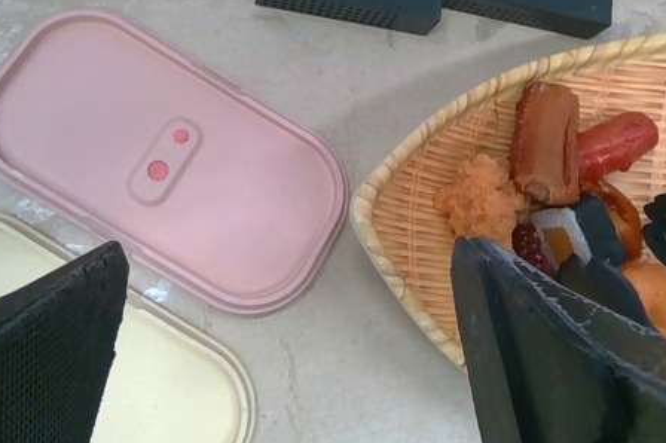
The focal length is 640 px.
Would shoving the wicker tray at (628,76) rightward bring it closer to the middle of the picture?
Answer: no
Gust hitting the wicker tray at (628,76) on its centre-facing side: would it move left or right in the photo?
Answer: right
